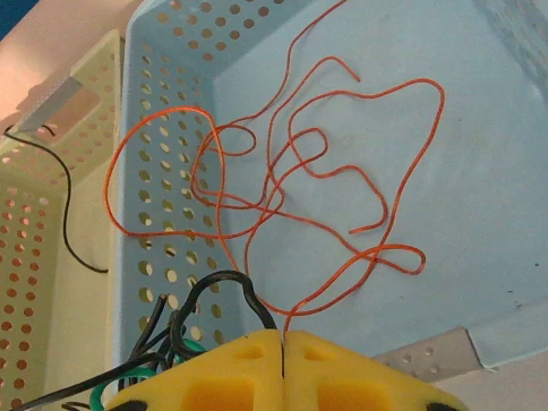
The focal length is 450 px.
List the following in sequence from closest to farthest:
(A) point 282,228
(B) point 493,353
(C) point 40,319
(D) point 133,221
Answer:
(B) point 493,353
(D) point 133,221
(A) point 282,228
(C) point 40,319

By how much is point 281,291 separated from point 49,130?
27.8cm

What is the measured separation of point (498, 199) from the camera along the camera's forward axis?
19.5cm

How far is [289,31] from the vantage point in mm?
328

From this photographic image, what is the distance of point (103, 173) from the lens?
430mm

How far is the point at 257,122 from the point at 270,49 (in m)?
0.065

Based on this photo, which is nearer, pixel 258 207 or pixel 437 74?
pixel 437 74

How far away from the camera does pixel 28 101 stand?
43.4 centimetres

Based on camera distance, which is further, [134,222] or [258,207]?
[258,207]

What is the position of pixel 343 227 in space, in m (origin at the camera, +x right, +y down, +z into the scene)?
(0.038, 0.011, 0.240)

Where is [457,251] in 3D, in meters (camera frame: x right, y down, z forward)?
(0.082, 0.021, 0.198)

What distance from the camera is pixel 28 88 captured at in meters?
0.419

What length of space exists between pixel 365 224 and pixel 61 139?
307mm

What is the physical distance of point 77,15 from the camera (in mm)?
353

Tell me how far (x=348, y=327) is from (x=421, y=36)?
0.168 meters

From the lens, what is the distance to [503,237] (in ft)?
0.618

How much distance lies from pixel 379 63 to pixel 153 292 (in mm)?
182

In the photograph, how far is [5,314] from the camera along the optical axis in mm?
368

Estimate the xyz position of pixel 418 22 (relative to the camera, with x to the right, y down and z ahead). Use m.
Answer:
(0.085, -0.108, 0.256)

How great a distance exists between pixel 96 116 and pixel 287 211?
0.733 ft

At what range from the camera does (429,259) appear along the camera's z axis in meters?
0.205

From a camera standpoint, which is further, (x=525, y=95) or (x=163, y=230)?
(x=163, y=230)

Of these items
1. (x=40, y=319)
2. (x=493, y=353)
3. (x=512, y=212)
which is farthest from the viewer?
(x=40, y=319)
